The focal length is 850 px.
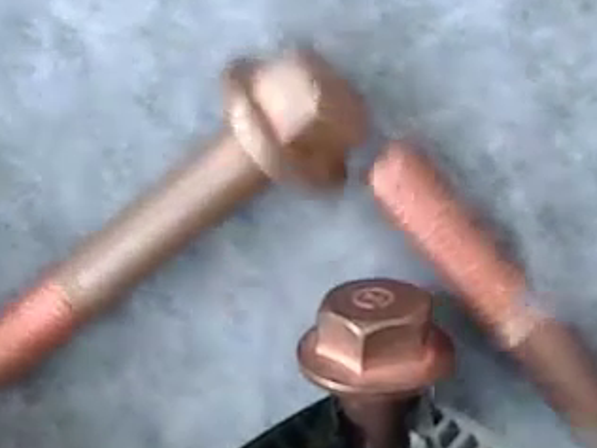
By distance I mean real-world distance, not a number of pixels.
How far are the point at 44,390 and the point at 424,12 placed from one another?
0.083 m

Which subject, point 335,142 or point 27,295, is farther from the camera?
point 27,295

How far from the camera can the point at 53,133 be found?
124mm

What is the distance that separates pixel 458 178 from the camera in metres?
0.113

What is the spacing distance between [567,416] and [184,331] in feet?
0.189

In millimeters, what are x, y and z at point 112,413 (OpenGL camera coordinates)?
(-29, -30, -138)

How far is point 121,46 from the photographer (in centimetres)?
11.8

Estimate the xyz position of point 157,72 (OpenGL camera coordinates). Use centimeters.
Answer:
(-1.8, 2.0, -11.8)

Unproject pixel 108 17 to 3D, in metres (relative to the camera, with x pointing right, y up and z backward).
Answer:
(-0.024, 0.026, -0.117)

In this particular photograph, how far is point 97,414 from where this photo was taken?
13.9cm

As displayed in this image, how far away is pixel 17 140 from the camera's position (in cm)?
12.5

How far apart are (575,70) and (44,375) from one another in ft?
0.301

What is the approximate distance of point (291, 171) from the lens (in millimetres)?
102

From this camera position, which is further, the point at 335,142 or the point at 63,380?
the point at 63,380

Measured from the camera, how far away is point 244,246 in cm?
12.4

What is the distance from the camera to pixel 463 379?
4.85 inches

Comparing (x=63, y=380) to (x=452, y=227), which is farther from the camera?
(x=63, y=380)

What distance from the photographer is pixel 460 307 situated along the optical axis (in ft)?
0.392

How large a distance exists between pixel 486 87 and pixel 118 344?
0.067 meters

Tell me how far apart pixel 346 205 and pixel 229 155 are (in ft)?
0.060
